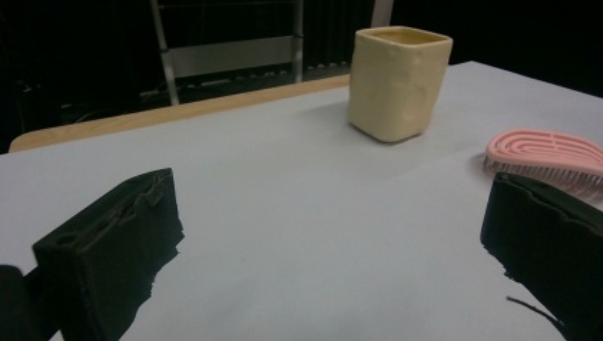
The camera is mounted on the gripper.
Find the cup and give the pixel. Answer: (397,80)
